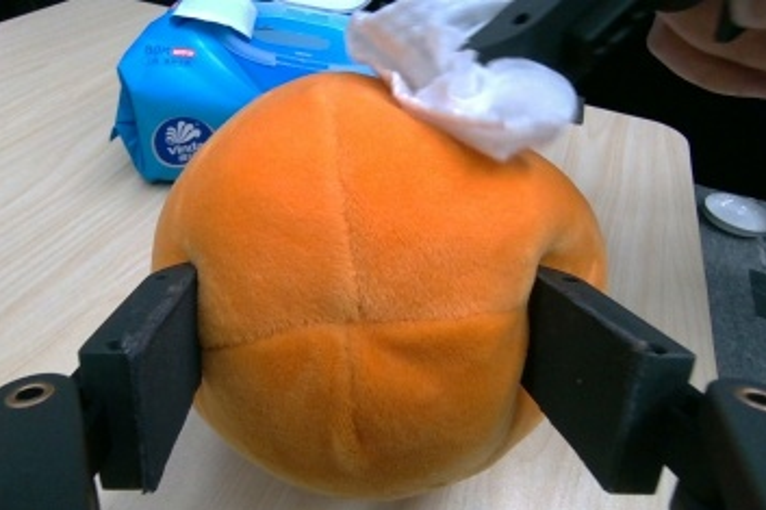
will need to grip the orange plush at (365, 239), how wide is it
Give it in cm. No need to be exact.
Something like 7 centimeters.

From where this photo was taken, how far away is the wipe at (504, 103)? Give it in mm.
Its depth is about 84 millimeters.

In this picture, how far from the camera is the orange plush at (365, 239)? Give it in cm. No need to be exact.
Close to 7 centimeters.

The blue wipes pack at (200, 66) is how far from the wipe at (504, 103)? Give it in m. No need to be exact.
0.19 meters or so.

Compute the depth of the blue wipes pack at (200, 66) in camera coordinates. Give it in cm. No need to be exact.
Roughly 24 centimeters.

